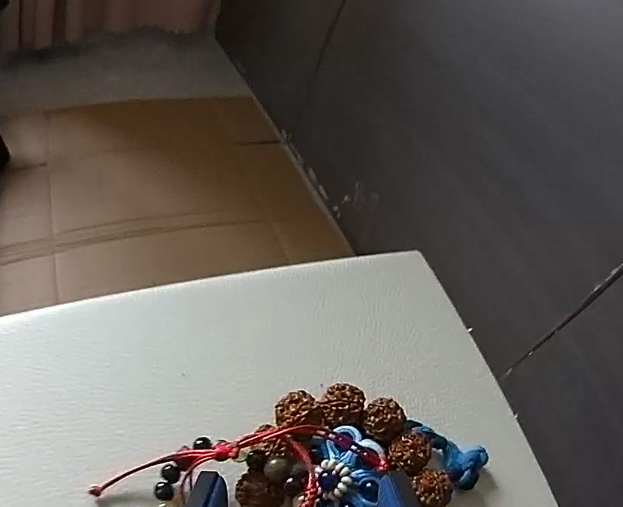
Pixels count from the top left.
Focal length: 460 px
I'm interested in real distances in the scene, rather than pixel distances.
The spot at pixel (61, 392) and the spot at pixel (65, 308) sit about 4.2 centimeters from each other.
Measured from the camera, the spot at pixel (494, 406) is 21.8 centimeters away.
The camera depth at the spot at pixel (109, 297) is 19.8 centimeters.
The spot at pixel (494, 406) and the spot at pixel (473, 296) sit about 47.6 centimeters from each other.
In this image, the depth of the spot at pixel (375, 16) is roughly 79.4 centimeters.
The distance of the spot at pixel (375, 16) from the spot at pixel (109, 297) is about 79.1 centimeters.
